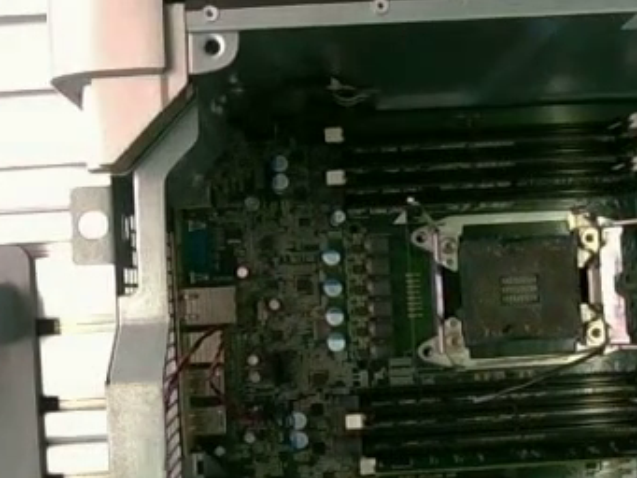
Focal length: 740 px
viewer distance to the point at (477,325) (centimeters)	36.0
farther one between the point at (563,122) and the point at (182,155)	point at (563,122)
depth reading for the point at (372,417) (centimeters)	35.3
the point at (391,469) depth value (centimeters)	35.0
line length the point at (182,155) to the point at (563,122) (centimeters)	21.8
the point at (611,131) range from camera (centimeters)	36.7
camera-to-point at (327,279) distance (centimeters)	35.9
